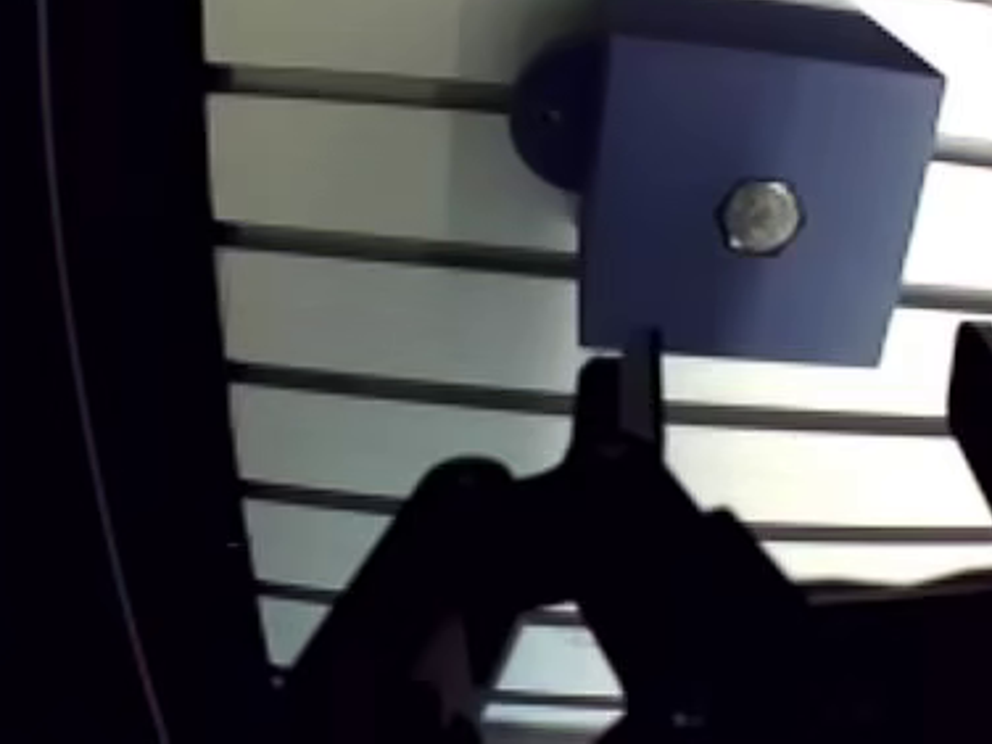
Would you mind estimating how wide the bolt is (metres)? Reply in plain English.
Answer: 0.018 m, roughly.
What is the distance between the camera and the slotted table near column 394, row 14 (metres)? Reply in plain English.
Answer: The depth is 0.272 m.
What depth does the camera see the bolt at (metres)? Reply in plain English.
Answer: I'd estimate 0.225 m.
What's the distance from my viewpoint to the blue block (metres)? Reply in plain English.
Answer: 0.229 m, roughly.
